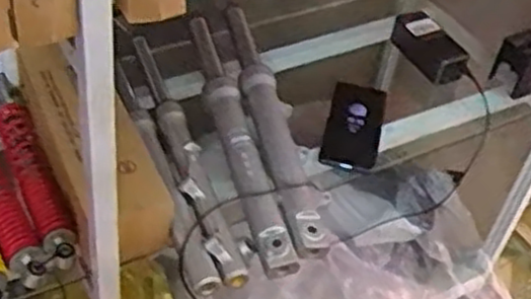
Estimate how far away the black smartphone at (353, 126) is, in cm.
105.6
